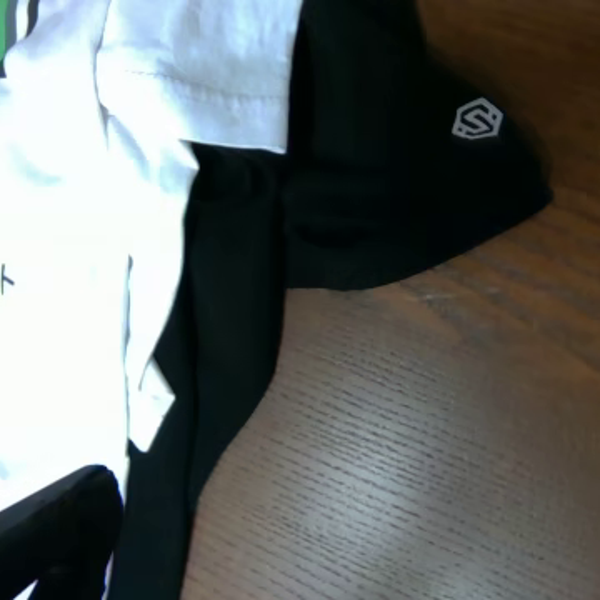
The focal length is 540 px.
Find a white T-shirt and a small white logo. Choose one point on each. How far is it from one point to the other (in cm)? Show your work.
White T-shirt: pixel (19, 167), depth ~ 21.7 cm
Small white logo: pixel (479, 117), depth ~ 20.4 cm
Gap across the image ~ 18.4 cm
Depth gap = 21.7 - 20.4 = 1.3 cm
Distance = sqrt(gap across the image**2 + depth gap**2) = sqrt(18.4**2 + 1.3**2) = 18.4 cm
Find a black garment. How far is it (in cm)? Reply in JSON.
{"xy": [342, 215], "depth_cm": 21.0}
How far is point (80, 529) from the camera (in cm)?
8.2
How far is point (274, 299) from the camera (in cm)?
22.9
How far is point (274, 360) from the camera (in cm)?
23.7
